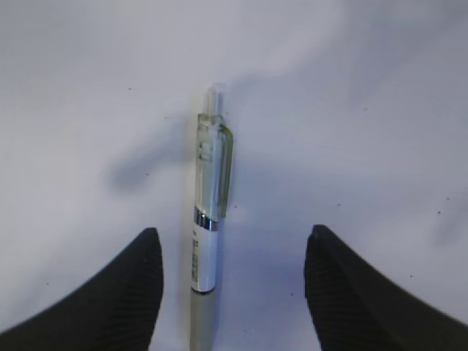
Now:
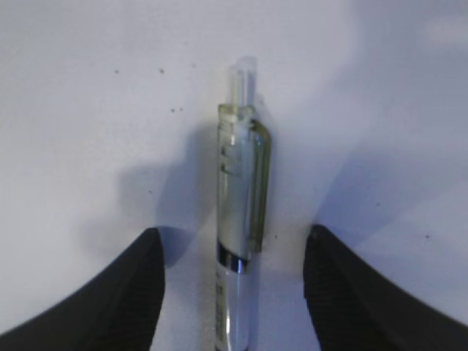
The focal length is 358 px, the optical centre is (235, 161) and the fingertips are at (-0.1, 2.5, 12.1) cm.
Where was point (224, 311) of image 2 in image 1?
[198, 259]
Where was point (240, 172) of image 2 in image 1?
[212, 159]
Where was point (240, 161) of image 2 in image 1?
[212, 151]
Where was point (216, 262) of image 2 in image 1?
[193, 223]
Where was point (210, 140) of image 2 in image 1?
[192, 138]
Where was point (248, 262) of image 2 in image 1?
[216, 223]
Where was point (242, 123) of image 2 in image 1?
[214, 127]
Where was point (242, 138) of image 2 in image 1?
[213, 136]
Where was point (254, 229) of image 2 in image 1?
[220, 200]
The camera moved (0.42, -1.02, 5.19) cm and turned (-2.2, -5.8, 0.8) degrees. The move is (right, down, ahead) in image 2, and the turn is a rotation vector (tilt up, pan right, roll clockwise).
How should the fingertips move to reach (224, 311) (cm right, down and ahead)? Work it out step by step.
Match in image 1: (198, 259)
Lens distortion: small
Corrected for the turn = (198, 259) rotated by (2.2, 5.8, -0.8) degrees = (236, 244)
Parallax in y = 244 − 311 = -67 px
Pixels from centre = 244 − 161 = 83 px
Depth = (focal length × move down − pixels from centre × move ahead) ÷ parallax = (358 × (-1.02) − 83 × 5.19) ÷ (-67) = (-365.16 − 430.77) ÷ (-67) = -795.93 ÷ (-67) = 11.9 cm
Right of the camera = (x − centre x) × depth ÷ focal length = (224 − 235) × 11.9 ÷ 358 = -0.4 cm
Down from the camera = (y − centre y) × depth ÷ focal length = (311 − 161) × 11.9 ÷ 358 = 5.0 cm
Offset = (right, down, depth) − fingertips = (-0.4, 5.0, 11.9) − (-0.1, 2.5, 12.1) = (-0.3, 2.5, -0.2) cm
Would closing now pinch that exact spot? no
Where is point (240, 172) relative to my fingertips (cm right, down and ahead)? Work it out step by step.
Match in image 1: (212, 159)
Lens distortion: small
Corrected for the turn = (212, 159) rotated by (2.2, 5.8, -0.8) degrees = (248, 145)
Parallax in y = 145 − 172 = -27 px
Pixels from centre = 145 − 161 = -16 px
Depth = (focal length × move down − pixels from centre × move ahead) ÷ parallax = (358 × (-1.02) − (-16) × 5.19) ÷ (-27) = (-365.16 − (-83.04)) ÷ (-27) = -282.12 ÷ (-27) = 10.4 cm
Right of the camera = (x − centre x) × depth ÷ focal length = (240 − 235) × 10.4 ÷ 358 = 0.1 cm
Down from the camera = (y − centre y) × depth ÷ focal length = (172 − 161) × 10.4 ÷ 358 = 0.3 cm
Offset = (right, down, depth) − fingertips = (0.1, 0.3, 10.4) − (-0.1, 2.5, 12.1) = (0.2, -2.2, -1.7) cm
Would closing now pinch that exact spot? no
